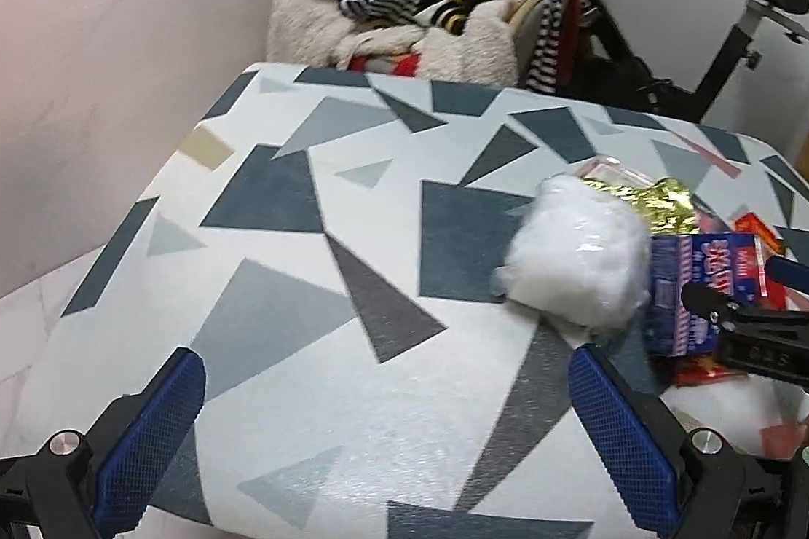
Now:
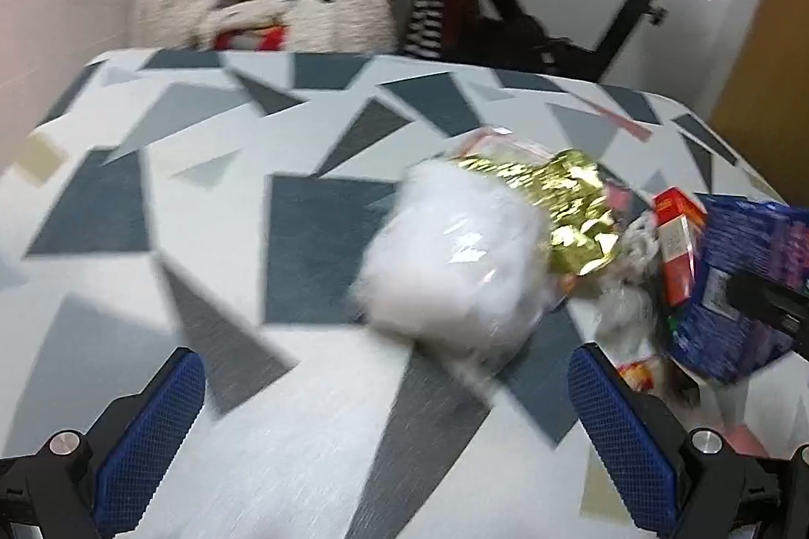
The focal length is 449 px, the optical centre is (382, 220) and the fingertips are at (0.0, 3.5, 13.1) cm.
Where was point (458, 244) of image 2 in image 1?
[582, 240]
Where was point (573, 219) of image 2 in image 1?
[669, 232]
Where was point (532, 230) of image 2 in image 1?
[638, 235]
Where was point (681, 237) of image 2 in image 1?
[754, 253]
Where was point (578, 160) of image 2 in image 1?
[675, 186]
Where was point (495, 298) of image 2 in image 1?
[607, 286]
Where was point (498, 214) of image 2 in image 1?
[612, 220]
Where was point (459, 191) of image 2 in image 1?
[582, 201]
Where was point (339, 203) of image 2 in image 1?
[479, 209]
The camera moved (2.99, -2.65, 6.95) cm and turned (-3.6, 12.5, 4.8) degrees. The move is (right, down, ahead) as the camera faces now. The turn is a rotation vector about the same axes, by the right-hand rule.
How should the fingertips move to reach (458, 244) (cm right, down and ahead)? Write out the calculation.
In image 1: (582, 240)
Lens distortion: small
Without the rotation = (582, 240) rotated by (3.6, -12.5, -4.8) degrees = (473, 200)
Shift in y = 200 - 244 = -44 px
Pixels from centre = 200 - 220 = -20 px
Depth = (focal length * move down - pixels from centre * move ahead) / shift = (449 * (-2.65) - (-20) * 6.95) / (-44) = (-1189.85 - (-139)) / (-44) = -1050.85 / (-44) = 23.9 cm
Right of the camera = (x - centre x) * depth / focal length = (458 - 382) * 23.9 / 449 = 4.0 cm
Down from the camera = (y - centre y) * depth / focal length = (244 - 220) * 23.9 / 449 = 1.3 cm
Offset = (right, down, depth) - fingertips = (4.0, 1.3, 23.9) - (0.0, 3.5, 13.1) = (4.0, -2.2, 10.8) cm
Would the fingertips close on that exact spot? no
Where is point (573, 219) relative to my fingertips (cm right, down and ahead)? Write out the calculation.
In image 1: (669, 232)
Lens distortion: large, but it mostly cancels out here
Without the rotation = (669, 232) rotated by (3.6, -12.5, -4.8) degrees = (546, 186)
Shift in y = 186 - 219 = -33 px
Pixels from centre = 186 - 220 = -34 px
Depth = (focal length * move down - pixels from centre * move ahead) / shift = (449 * (-2.65) - (-34) * 6.95) / (-33) = (-1189.85 - (-236.3)) / (-33) = -953.55 / (-33) = 28.9 cm
Right of the camera ~ 13.1 cm
Down from the camera ~ 0.0 cm
Offset = (right, down, depth) - fingertips = (13.1, 0.0, 28.9) - (0.0, 3.5, 13.1) = (13.1, -3.5, 15.8) cm
Would the fingertips close on that exact spot? no
